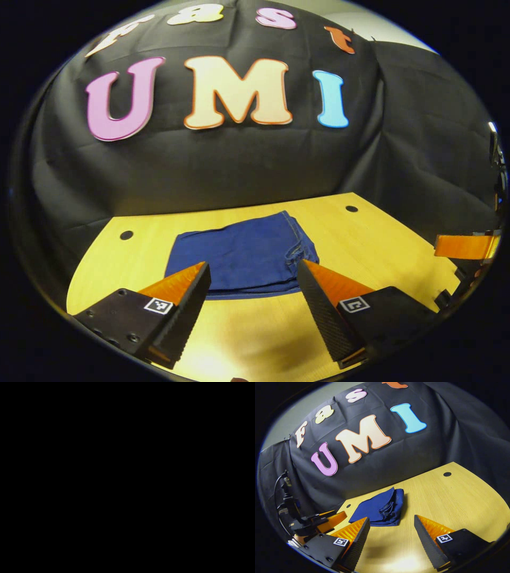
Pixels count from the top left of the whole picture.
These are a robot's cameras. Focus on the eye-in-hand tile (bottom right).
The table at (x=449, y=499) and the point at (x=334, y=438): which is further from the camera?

point at (x=334, y=438)

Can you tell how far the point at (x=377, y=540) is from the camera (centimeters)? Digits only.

31.4

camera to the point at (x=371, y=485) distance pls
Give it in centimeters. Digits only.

74.6

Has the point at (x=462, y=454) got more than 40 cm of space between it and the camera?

Yes

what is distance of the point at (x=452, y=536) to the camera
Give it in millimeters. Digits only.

52

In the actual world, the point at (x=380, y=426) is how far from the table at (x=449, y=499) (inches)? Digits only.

25.9

